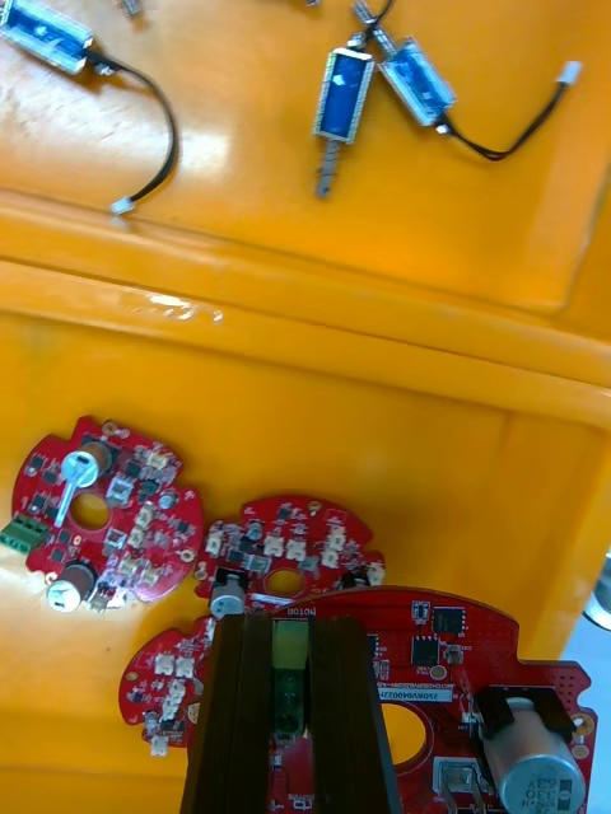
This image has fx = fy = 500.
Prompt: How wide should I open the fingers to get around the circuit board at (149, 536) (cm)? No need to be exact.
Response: 9

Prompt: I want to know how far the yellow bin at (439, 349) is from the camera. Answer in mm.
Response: 167

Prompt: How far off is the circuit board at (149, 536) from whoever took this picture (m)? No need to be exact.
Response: 0.23

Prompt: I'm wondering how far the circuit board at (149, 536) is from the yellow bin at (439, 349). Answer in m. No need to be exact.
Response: 0.16

